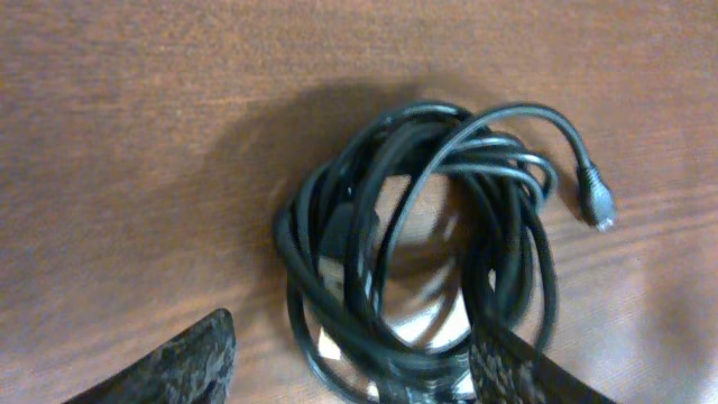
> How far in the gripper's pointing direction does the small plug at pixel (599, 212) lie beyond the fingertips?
Something like 10.6 cm.
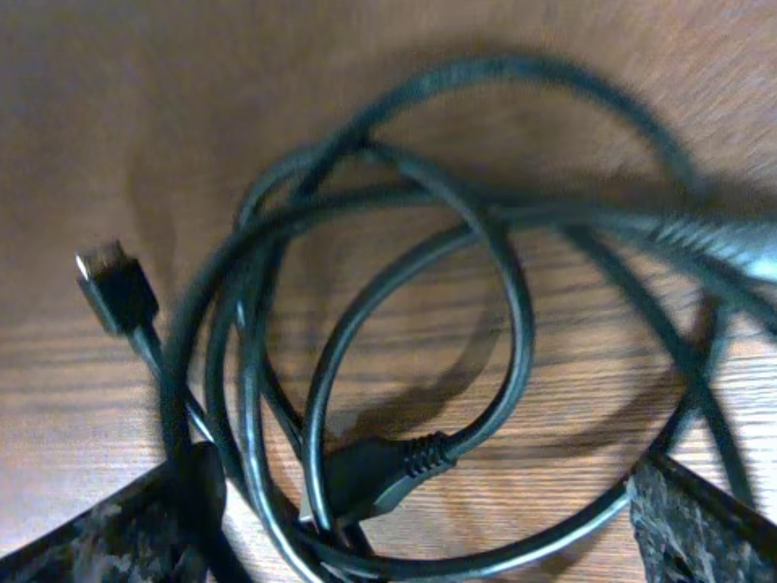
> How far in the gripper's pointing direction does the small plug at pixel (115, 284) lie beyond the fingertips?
Something like 6.4 cm.
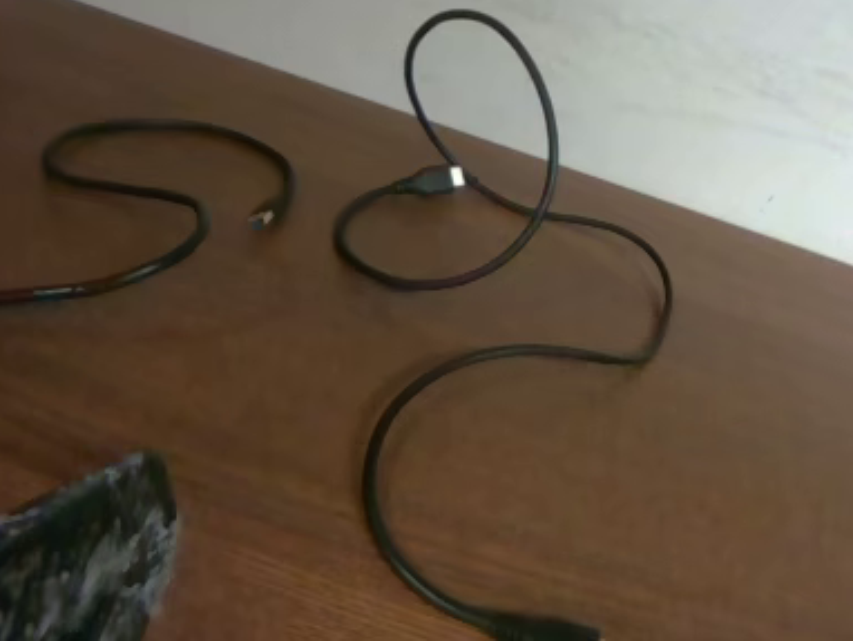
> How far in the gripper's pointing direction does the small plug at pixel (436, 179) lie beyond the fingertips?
Something like 41.7 cm.
